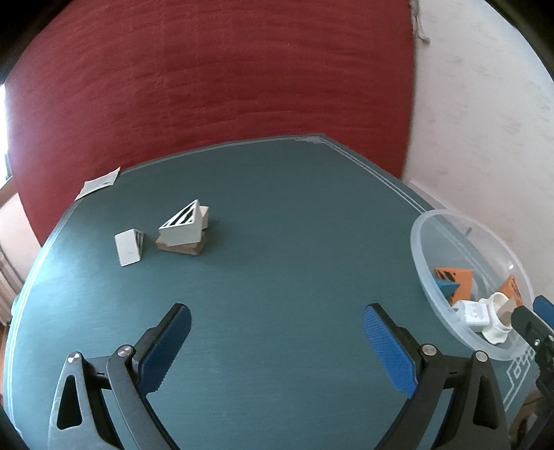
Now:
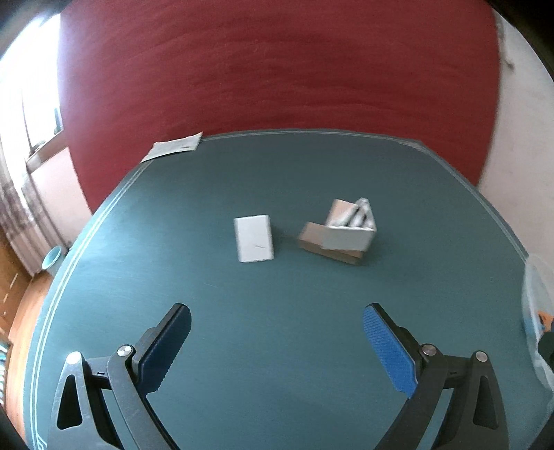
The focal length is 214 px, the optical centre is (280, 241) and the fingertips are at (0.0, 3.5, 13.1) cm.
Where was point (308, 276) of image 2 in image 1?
[164, 271]
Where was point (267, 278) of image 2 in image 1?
[136, 277]
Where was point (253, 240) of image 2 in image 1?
[126, 249]
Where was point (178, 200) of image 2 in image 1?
[93, 229]
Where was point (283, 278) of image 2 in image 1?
[145, 275]
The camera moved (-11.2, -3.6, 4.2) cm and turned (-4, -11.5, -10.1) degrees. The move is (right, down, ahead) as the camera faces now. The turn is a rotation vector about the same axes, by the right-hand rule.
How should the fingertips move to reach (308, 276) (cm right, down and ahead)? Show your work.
Match in image 1: (164, 271)
Lens distortion: too large to triangulate
Depth ≈ 20.1 cm
Right of the camera = (x - centre x) × depth / focal length = (308 - 280) × 20.1 / 214 = 2.6 cm
Down from the camera = (y - centre y) × depth / focal length = (276 - 241) × 20.1 / 214 = 3.3 cm
From the fingertips = (right, down, depth) - fingertips = (2.6, 3.3, 20.1) - (0.0, 3.5, 13.1) = (2.6, -0.2, 7.0) cm
Is that point where the fingertips would close? no
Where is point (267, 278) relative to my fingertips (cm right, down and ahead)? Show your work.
Match in image 1: (136, 277)
Lens distortion: too large to triangulate
Depth ≈ 20.1 cm
Right of the camera = (x - centre x) × depth / focal length = (267 - 280) × 20.1 / 214 = -1.2 cm
Down from the camera = (y - centre y) × depth / focal length = (278 - 241) × 20.1 / 214 = 3.5 cm
From the fingertips = (right, down, depth) - fingertips = (-1.2, 3.5, 20.1) - (0.0, 3.5, 13.1) = (-1.2, 0.0, 7.0) cm
Is that point where the fingertips would close? no
